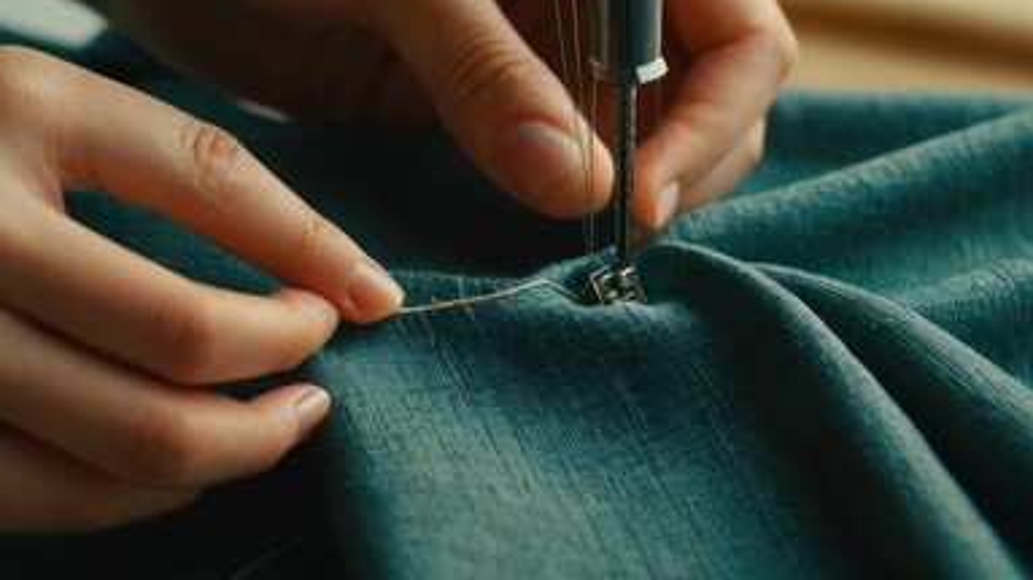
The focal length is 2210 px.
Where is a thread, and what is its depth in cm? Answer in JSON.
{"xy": [489, 298], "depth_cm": 51.1}
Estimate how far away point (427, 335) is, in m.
0.51
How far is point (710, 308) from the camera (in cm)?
51.0
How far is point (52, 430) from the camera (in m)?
0.46
